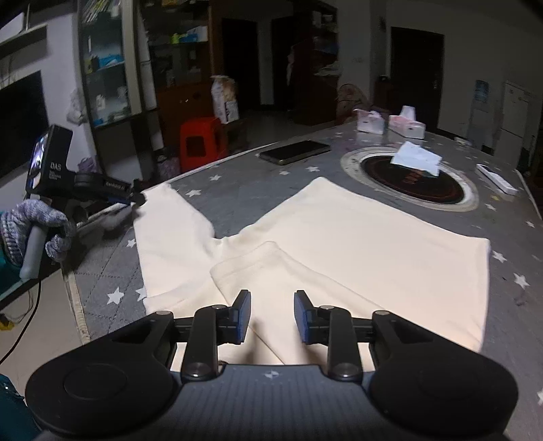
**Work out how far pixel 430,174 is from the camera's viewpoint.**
0.476 meters

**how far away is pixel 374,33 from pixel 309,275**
4.661 meters

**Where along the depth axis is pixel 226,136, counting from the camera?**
2.139 meters

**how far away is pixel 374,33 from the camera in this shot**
2.939 meters

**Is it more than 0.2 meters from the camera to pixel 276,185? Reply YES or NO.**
YES

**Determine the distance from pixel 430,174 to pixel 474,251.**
0.301 meters

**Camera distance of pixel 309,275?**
0.238 meters

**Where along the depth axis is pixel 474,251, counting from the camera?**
0.241 meters

